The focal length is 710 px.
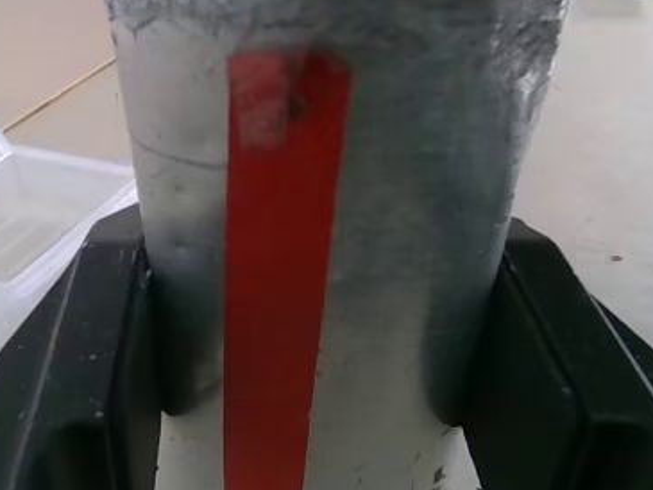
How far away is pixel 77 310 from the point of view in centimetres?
6.8

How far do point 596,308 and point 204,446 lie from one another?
1.82 inches

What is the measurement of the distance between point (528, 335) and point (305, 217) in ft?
0.087

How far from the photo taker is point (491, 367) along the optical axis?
0.264ft

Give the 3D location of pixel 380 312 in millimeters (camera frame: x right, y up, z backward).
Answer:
(5, -6, -69)

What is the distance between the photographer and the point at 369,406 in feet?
0.250

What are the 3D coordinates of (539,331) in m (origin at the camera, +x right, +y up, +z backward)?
(0.020, -0.008, -0.072)

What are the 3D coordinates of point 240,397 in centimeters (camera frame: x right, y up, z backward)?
(-0.9, -1.5, -7.2)

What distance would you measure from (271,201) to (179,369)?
0.029 meters

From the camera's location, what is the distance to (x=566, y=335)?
7.1cm

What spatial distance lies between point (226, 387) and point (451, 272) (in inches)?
0.97

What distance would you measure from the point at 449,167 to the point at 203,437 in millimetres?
45

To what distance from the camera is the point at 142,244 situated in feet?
0.254

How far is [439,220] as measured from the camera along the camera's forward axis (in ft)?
0.213

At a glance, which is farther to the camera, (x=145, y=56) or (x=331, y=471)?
(x=331, y=471)

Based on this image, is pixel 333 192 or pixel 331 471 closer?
pixel 333 192

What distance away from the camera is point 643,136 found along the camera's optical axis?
342 millimetres

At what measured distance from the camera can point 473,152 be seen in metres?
0.063

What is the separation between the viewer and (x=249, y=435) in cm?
7.5

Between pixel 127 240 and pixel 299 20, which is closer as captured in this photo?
pixel 299 20
